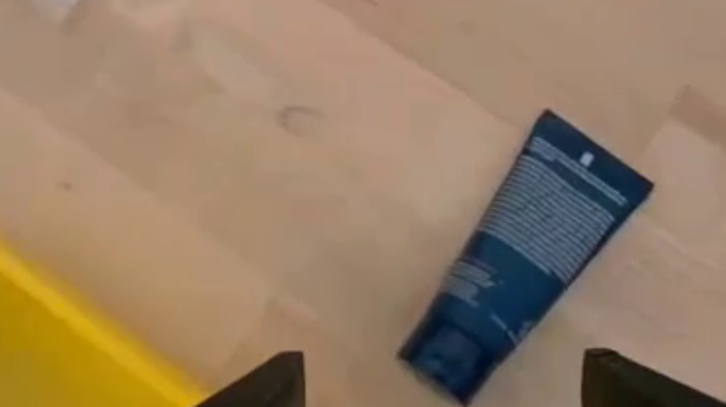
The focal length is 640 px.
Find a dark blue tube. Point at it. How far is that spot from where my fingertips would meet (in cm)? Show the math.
Where the fingertips would meet: at (442, 376), depth: about 10.9 cm
Dark blue tube: at (521, 249), depth: about 20.6 cm
Forward = object depth - fingertip depth = 20.6 - 10.9 = 9.7 cm
Right of the fingertips: about 3.5 cm
Down from the fingertips: about -2.5 cm
Straight-line distance = sqrt(forward^2 + right^2 + down^2) = sqrt(9.7^2 + 3.5^2 + (-2.5)^2) = 10.6 cm
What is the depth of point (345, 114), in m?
0.23
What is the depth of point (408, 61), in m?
0.23
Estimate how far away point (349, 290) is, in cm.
22.2
